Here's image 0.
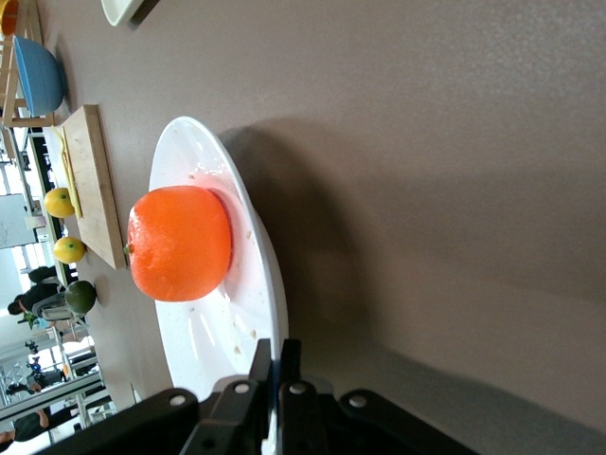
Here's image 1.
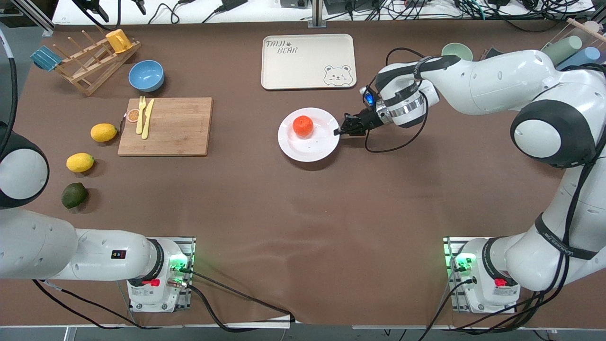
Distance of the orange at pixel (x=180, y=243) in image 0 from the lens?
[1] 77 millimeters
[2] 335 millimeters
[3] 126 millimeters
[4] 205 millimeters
4
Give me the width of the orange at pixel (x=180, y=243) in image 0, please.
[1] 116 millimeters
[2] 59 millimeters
2
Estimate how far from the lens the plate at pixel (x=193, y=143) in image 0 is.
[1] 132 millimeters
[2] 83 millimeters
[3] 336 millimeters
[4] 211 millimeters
4
